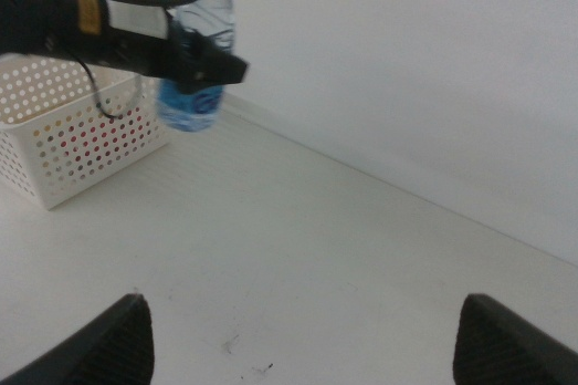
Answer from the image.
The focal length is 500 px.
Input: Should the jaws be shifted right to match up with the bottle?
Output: no
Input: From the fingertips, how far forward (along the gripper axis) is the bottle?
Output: roughly 36 centimeters
